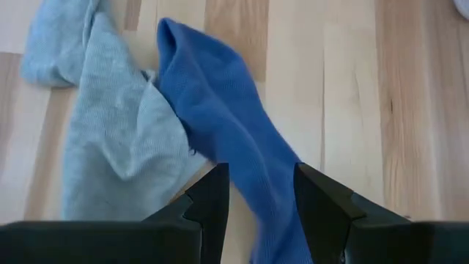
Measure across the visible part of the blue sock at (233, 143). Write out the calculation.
True size ≈ 4.6 cm
Edges: (207, 157), (271, 123)
Size in pixels = √((271 - 207)² + (157 - 123)²) = 72 px
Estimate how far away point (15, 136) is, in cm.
13.8
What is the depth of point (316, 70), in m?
0.173
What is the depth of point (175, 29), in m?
0.133
